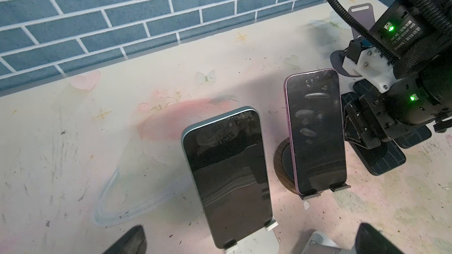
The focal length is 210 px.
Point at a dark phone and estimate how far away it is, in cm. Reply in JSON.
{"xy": [314, 117], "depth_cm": 26.1}
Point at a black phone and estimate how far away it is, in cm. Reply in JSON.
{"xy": [222, 143], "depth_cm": 18.4}
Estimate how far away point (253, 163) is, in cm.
20.6
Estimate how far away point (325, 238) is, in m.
0.280
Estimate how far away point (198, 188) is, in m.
0.189
